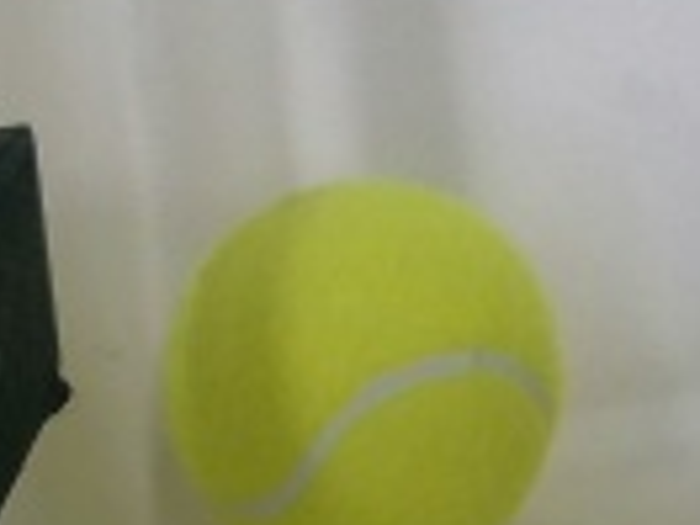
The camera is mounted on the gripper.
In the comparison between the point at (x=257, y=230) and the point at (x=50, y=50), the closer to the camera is the point at (x=257, y=230).
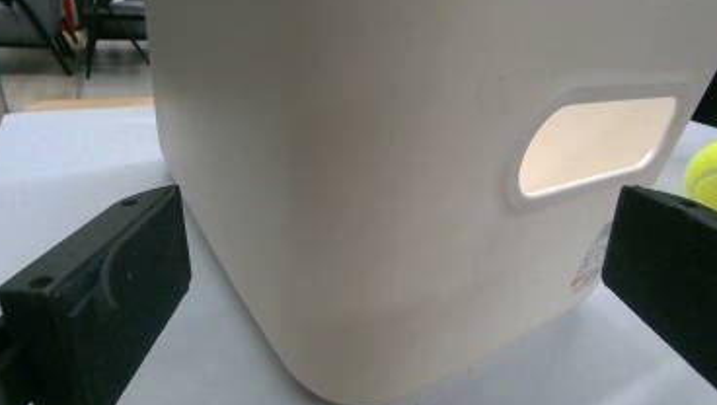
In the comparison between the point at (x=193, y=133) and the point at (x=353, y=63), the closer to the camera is the point at (x=353, y=63).
